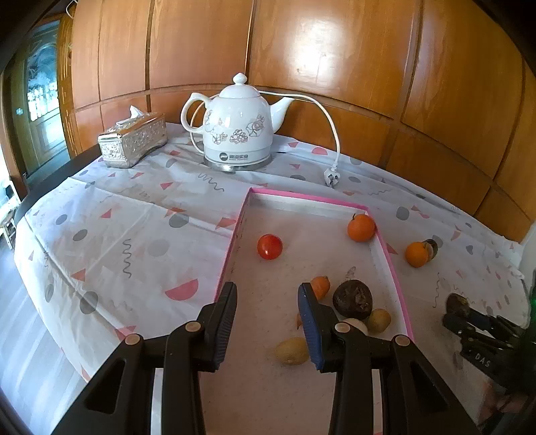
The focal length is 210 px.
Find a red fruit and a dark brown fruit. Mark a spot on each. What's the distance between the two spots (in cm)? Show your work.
Red fruit: pixel (268, 245), depth ~ 22.3 cm
Dark brown fruit: pixel (352, 298), depth ~ 18.1 cm
Gap in the image plane ~ 9.5 cm
Depth gap = 22.3 - 18.1 = 4.2 cm
Straight-line distance = sqrt(gap in the image plane**2 + depth gap**2) = sqrt(9.5**2 + 4.2**2) = 10.4 cm
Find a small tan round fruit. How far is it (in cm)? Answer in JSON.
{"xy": [291, 352], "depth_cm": 14.4}
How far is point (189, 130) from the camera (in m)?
0.383
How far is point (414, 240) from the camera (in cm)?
30.1
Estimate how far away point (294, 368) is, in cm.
14.9
